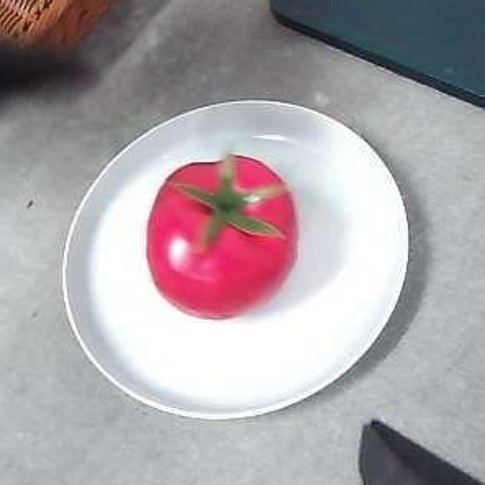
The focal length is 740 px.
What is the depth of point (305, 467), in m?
0.351
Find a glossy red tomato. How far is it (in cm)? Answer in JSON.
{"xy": [222, 226], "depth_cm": 35.0}
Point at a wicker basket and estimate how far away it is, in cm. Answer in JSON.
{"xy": [13, 0], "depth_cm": 53.5}
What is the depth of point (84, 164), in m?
0.470
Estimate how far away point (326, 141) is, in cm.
40.5
